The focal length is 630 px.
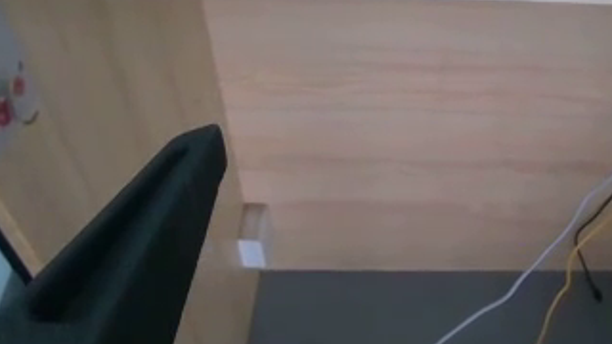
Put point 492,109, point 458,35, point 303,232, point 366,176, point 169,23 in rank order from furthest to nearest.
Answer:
point 303,232
point 366,176
point 492,109
point 458,35
point 169,23

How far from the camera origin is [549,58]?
0.872 m

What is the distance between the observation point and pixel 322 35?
2.914 feet

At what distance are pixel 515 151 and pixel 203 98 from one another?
0.501m

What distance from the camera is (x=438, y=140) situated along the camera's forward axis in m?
1.010

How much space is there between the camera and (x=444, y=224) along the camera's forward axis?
116.3 cm

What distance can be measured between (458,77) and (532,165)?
0.775 feet

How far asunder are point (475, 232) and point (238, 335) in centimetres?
46.9

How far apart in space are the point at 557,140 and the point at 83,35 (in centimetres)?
73.2

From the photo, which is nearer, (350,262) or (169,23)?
(169,23)

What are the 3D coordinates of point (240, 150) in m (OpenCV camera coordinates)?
(-0.104, -0.035, 1.074)

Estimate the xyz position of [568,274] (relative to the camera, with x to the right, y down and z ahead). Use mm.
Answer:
(532, 210, 1210)

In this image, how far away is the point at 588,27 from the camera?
828 mm

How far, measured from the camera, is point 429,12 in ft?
2.795

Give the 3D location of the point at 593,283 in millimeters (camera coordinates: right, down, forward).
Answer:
(579, 229, 1195)

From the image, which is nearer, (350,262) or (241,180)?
(241,180)

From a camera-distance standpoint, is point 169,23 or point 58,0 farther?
point 169,23

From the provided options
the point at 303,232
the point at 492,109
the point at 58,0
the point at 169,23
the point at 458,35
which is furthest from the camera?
the point at 303,232

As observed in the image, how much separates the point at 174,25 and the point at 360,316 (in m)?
0.673

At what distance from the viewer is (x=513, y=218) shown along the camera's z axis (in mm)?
1133

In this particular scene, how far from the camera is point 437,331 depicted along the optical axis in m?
1.170

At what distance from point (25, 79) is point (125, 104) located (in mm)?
169

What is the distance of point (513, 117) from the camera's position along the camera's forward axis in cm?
95.6
